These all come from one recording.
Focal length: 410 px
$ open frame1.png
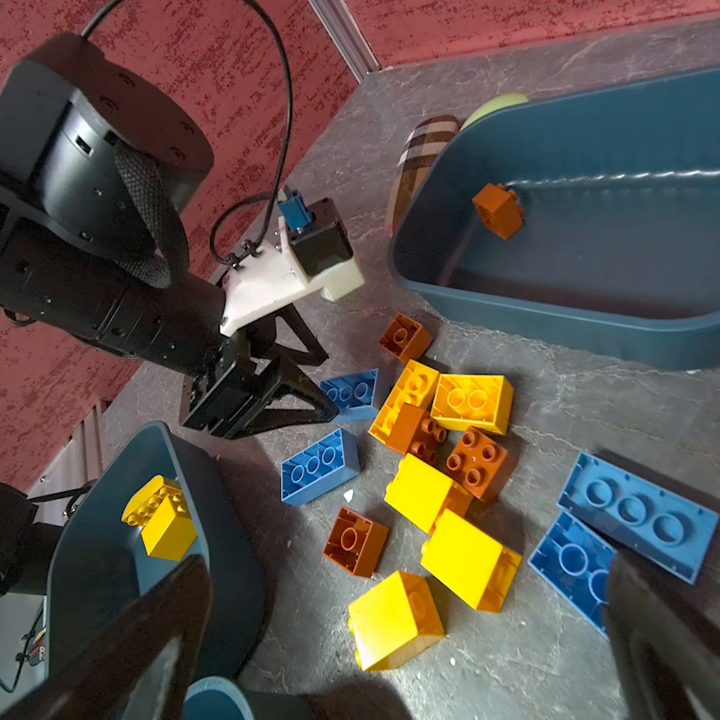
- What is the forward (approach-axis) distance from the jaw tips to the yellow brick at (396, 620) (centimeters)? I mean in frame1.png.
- about 7.0 centimetres
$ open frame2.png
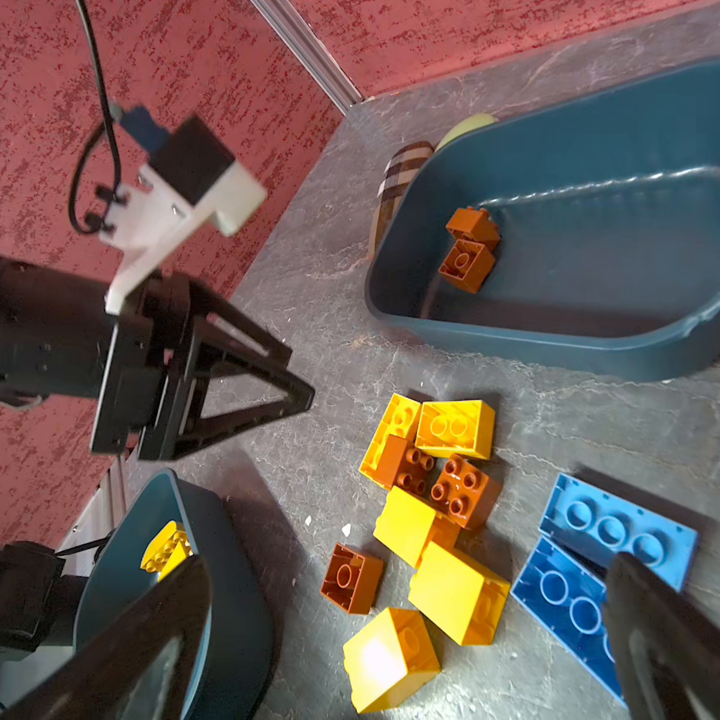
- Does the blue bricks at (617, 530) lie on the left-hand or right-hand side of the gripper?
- right
